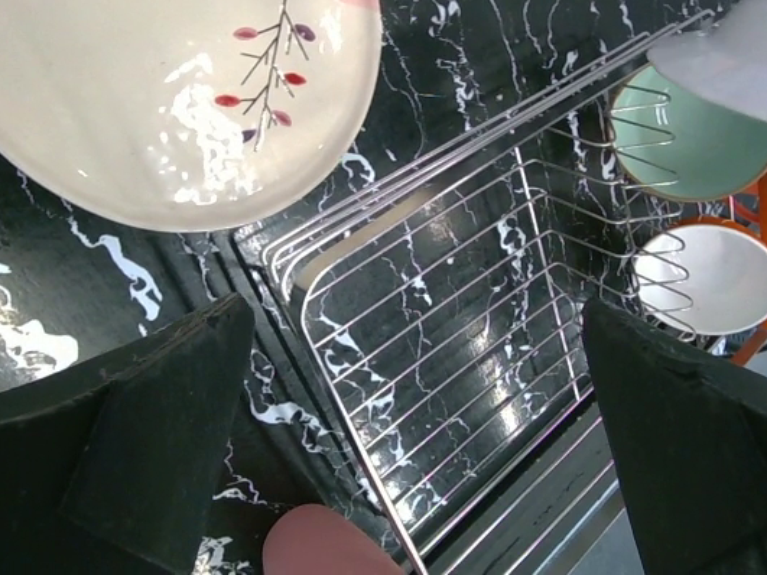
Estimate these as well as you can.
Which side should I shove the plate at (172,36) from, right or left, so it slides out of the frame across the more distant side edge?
Left

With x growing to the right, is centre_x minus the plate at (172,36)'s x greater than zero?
Yes

